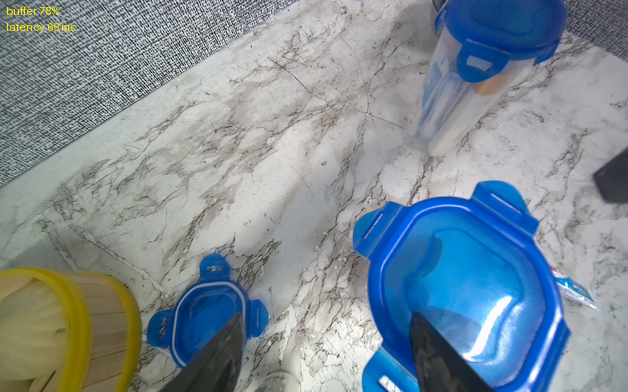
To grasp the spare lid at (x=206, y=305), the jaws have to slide left.
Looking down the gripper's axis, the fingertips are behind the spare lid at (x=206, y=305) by 9 centimeters.
